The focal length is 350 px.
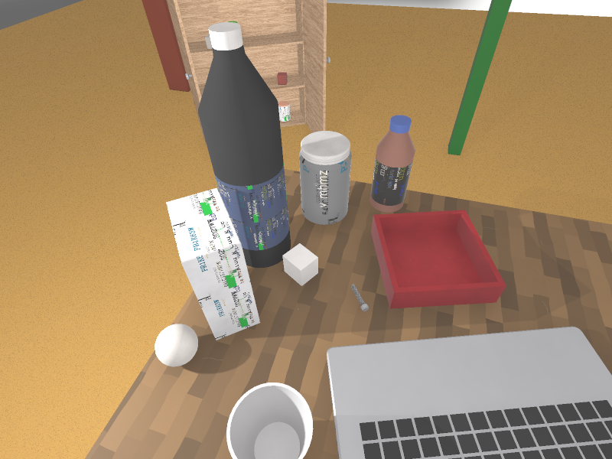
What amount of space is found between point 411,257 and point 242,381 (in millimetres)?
293

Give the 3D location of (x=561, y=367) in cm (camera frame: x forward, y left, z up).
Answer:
(39.6, -28.8, -15.6)

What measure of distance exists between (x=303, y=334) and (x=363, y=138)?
72.59 inches

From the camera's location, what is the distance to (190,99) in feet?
8.37

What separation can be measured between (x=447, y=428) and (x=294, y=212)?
378 millimetres

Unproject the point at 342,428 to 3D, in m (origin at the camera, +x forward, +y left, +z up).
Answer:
(0.359, -0.037, -0.204)

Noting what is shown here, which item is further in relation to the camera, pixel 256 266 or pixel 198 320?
pixel 256 266

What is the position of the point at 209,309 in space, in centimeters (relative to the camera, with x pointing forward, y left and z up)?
(39.6, 10.9, -9.0)

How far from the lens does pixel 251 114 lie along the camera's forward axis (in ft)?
1.17

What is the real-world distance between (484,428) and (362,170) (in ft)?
5.35

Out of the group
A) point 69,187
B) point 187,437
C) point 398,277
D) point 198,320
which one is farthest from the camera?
point 69,187

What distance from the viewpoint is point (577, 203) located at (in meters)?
1.66

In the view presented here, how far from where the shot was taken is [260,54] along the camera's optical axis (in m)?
2.07

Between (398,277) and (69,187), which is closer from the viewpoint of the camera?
(398,277)

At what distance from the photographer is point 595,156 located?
6.303ft

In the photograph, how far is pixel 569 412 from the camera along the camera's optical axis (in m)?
0.36

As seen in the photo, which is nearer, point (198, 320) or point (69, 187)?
point (198, 320)

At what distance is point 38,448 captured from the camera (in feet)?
3.32

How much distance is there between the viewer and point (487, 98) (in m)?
2.43

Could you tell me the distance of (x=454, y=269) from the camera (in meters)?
0.51

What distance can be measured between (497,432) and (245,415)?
25.1cm

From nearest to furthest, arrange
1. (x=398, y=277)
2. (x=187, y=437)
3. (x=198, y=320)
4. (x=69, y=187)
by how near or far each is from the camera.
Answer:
(x=187, y=437) → (x=198, y=320) → (x=398, y=277) → (x=69, y=187)

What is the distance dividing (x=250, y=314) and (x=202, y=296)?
3.16 inches
